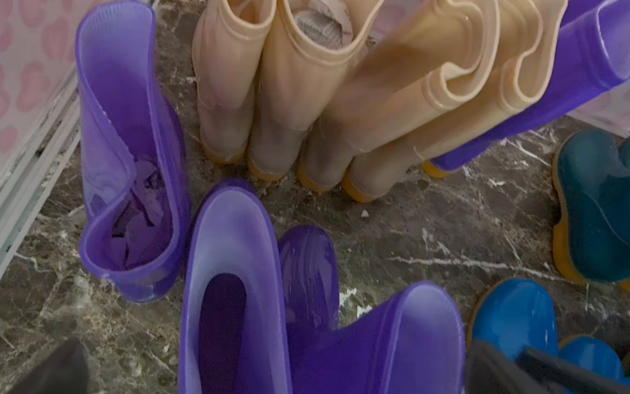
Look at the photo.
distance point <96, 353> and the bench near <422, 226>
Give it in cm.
Roughly 40.7 cm.
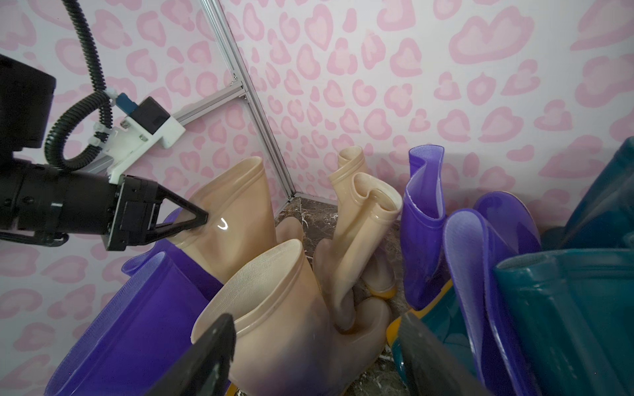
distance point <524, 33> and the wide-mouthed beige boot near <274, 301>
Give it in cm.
Roughly 47.7 cm.
